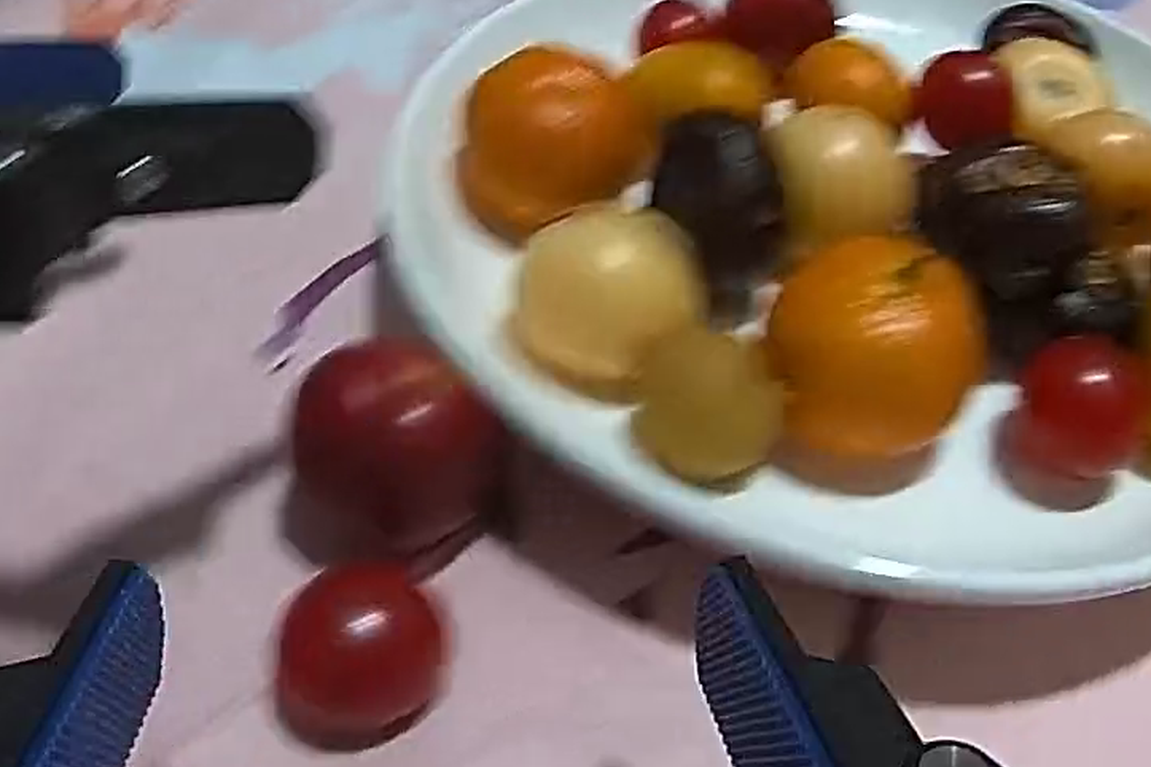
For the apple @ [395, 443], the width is 0.041m.
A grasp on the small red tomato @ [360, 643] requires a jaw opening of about 0.029m.
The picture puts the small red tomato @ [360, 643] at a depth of 0.155m.
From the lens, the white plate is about 0.169m away.
